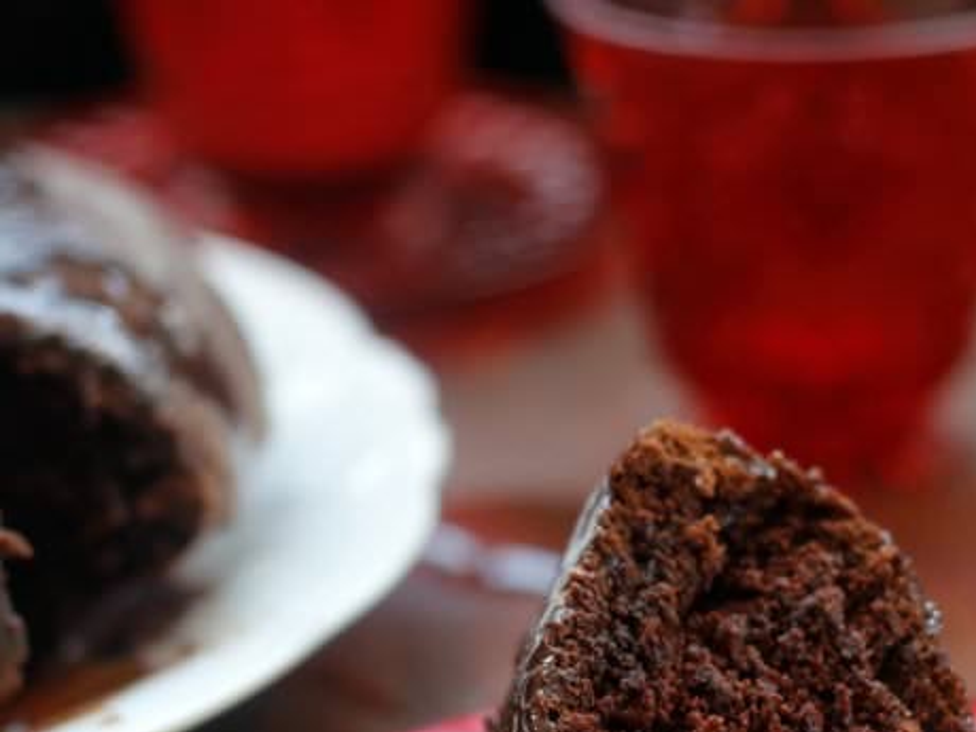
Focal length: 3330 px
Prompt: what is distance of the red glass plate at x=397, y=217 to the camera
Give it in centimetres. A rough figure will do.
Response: It's about 86 centimetres away.

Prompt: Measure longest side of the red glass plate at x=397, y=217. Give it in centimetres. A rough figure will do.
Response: About 14 centimetres, I think.

